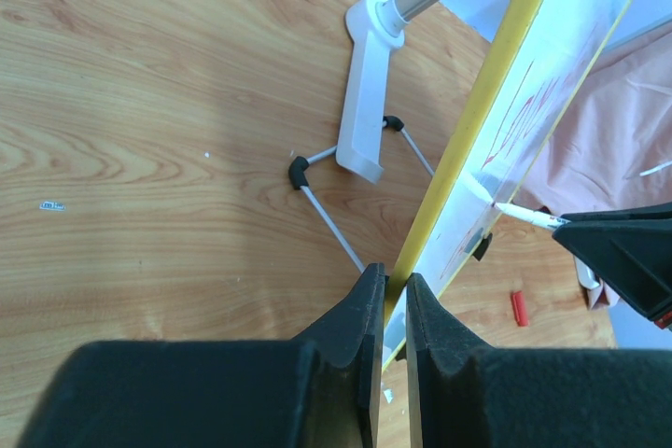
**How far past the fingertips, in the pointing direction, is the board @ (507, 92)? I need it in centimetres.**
approximately 1.5 centimetres

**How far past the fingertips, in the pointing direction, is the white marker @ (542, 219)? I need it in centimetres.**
approximately 10.5 centimetres

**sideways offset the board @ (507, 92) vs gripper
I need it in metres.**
0.030 metres to the right

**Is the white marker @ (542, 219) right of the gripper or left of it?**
right

